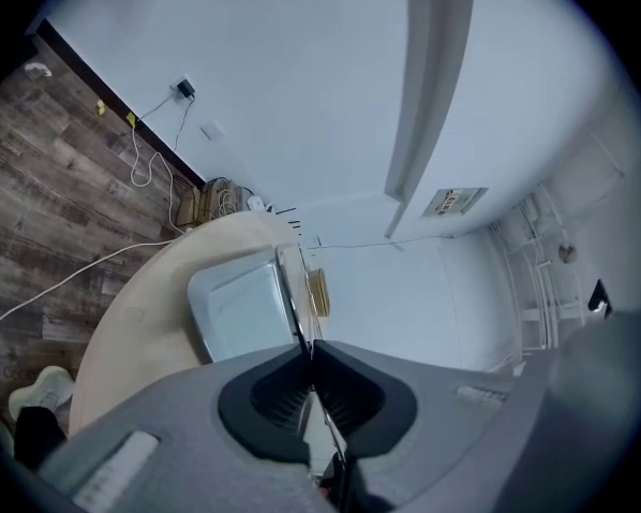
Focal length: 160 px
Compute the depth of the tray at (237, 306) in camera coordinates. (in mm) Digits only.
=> 174
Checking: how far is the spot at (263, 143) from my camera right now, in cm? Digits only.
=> 75.9
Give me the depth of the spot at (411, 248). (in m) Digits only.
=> 1.788
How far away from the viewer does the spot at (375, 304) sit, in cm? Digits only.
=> 165.6
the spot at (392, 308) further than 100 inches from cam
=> No
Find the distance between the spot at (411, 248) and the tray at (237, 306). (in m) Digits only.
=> 2.001
